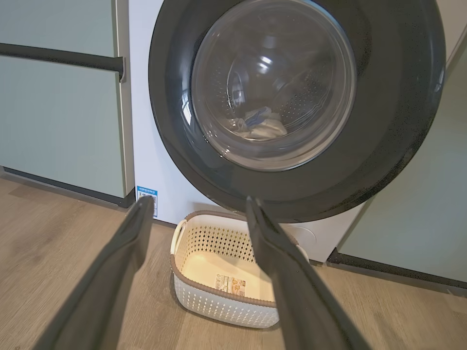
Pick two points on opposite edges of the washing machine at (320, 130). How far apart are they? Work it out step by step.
Physical span ≈ 56.8 cm
Edge pixels: (133, 130), (427, 130)
Span in the image = 427 − 133 = 294 px
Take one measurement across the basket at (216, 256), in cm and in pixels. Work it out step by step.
Physical span ≈ 26.6 cm
Edge pixels: (208, 211), (230, 323)
Span in the image = √((230 − 208)² + (323 − 211)²) = 114 px
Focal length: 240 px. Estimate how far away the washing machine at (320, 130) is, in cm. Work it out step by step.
Distance = focal length × physical span ÷ span in the image = 240 × 56.8 ÷ 294 = 46.4 cm
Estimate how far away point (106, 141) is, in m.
0.657
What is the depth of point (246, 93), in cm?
51.6
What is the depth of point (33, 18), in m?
0.521
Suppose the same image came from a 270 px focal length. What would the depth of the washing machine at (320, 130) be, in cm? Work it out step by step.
Distance = focal length × physical span ÷ span in the image = 270 × 56.8 ÷ 294 = 52.2 cm
